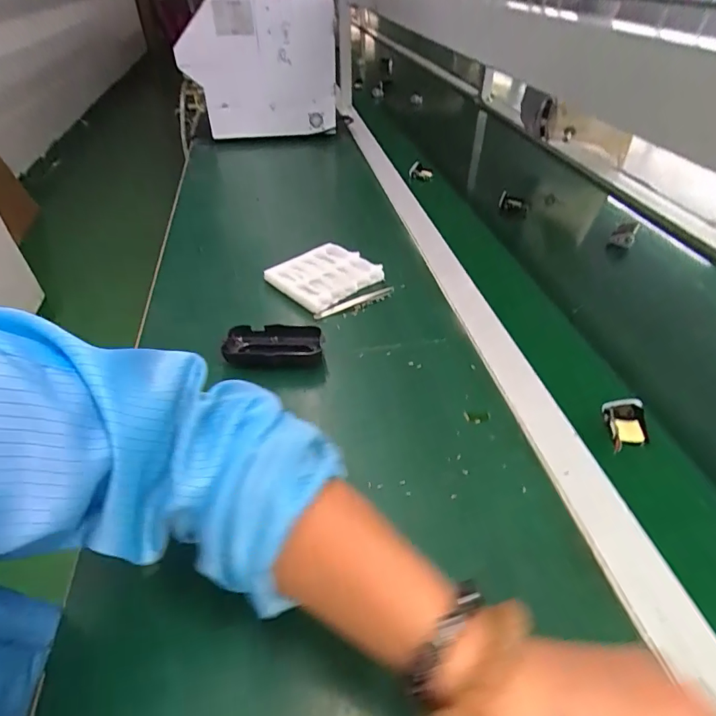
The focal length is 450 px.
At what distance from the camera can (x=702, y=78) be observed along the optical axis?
3.457 feet

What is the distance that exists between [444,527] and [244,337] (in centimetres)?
29.9

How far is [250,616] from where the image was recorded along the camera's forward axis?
0.326 m

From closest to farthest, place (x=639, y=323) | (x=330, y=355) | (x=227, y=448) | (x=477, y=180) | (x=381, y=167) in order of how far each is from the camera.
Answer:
(x=227, y=448), (x=330, y=355), (x=639, y=323), (x=381, y=167), (x=477, y=180)

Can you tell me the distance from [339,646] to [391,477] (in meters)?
0.133

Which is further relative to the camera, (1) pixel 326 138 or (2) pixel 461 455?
(1) pixel 326 138

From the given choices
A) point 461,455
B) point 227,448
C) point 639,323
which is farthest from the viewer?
point 639,323

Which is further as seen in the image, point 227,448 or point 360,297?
point 360,297

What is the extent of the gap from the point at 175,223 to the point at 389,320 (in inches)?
30.41

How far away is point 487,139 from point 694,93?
505mm

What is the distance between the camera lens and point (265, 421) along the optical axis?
266 mm

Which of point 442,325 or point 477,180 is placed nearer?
point 442,325

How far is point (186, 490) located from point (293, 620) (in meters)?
0.159

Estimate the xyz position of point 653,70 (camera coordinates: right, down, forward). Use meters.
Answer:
(0.690, -0.670, 1.042)

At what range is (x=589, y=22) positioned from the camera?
0.933 meters

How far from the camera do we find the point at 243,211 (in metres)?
1.012

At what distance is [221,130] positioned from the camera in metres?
1.085

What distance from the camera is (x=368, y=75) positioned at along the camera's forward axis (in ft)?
6.104

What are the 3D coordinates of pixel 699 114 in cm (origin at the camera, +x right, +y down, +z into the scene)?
(83.7, -59.6, 109.4)

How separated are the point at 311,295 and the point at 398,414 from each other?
0.210m

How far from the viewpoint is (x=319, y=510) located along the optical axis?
23.0 centimetres

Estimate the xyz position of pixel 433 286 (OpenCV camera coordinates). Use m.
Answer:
(0.101, -0.095, 0.593)

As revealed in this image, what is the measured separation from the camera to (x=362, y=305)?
586mm
